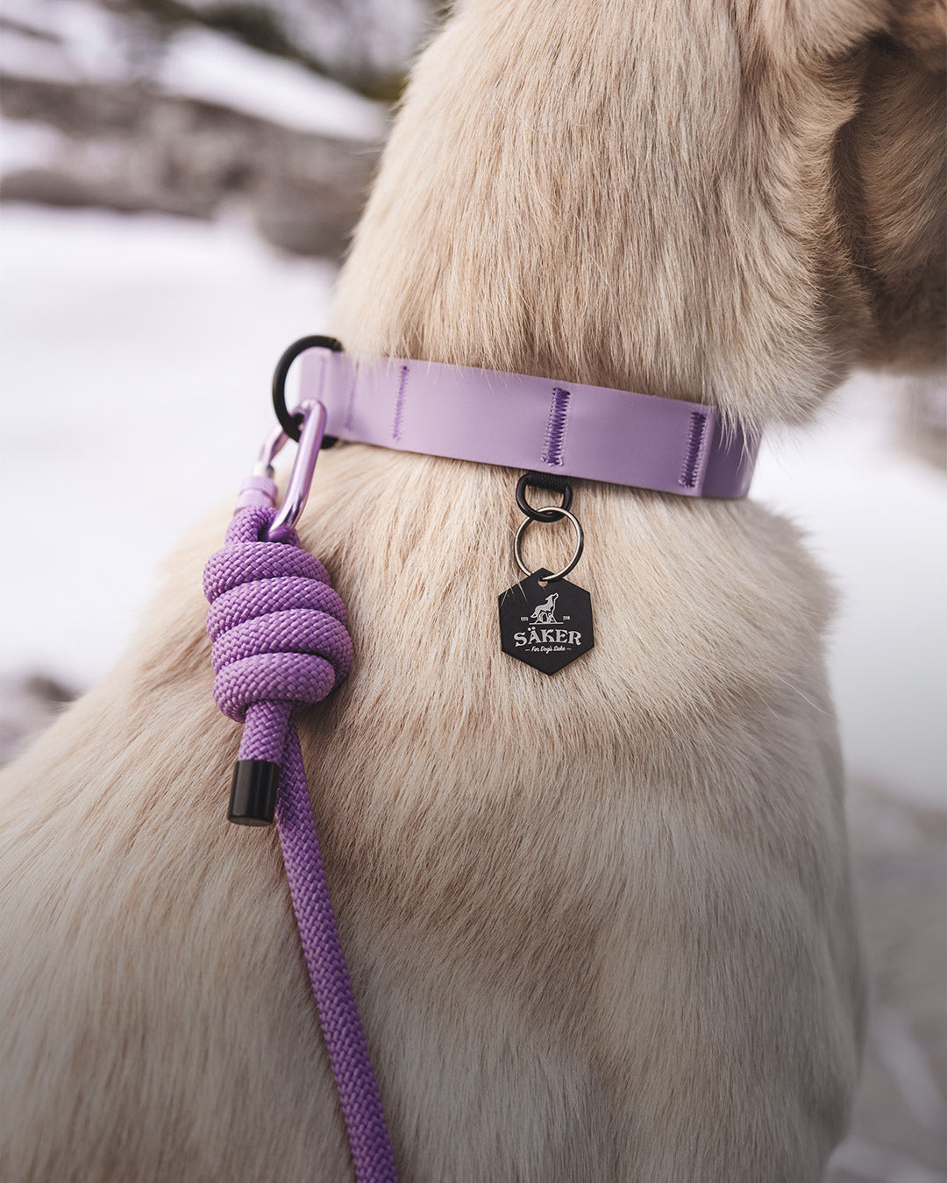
the split ring at x=574, y=555 depth estimate: 31.8 centimeters
estimated depth of the dog tag at x=546, y=622: 31.0 centimeters
deeper of the black d-ring on collar at x=281, y=381 and the rope knot at x=273, y=622: the black d-ring on collar
the purple collar at x=531, y=423 depth estimate: 31.9 centimeters
the surface at x=746, y=176 depth from viewpoint: 32.1 centimeters
